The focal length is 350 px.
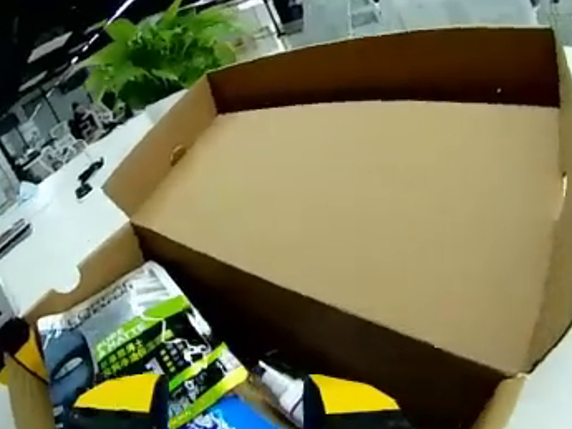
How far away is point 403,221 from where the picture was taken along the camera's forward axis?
0.14 meters

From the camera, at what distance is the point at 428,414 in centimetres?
12.7

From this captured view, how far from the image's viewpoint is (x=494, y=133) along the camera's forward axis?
14.9cm

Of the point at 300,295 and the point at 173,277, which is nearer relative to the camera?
the point at 300,295

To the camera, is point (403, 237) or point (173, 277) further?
point (173, 277)

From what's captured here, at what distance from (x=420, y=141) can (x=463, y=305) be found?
0.09 meters

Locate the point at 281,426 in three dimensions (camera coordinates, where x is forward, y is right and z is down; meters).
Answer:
(0.137, 0.002, 0.095)

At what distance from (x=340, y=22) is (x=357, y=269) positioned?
1.71 meters

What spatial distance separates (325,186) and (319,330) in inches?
2.94

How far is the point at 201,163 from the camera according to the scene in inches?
10.89

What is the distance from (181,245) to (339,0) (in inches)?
68.14

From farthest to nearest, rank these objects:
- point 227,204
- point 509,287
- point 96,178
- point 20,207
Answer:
point 20,207 → point 96,178 → point 227,204 → point 509,287

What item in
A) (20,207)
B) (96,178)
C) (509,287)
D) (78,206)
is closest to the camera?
(509,287)

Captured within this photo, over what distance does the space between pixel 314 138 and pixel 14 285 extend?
0.63 metres

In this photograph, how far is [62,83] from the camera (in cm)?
441.2

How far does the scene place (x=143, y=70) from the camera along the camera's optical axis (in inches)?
23.40

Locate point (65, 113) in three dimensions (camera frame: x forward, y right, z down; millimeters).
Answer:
(4553, -3423, -1662)

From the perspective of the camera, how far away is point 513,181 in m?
0.13

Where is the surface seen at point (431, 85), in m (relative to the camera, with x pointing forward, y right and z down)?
(0.189, 0.091, -0.077)

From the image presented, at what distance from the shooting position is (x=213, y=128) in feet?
1.02

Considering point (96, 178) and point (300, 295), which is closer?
point (300, 295)

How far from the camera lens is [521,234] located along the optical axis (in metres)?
0.11

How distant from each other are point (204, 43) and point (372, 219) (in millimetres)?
621
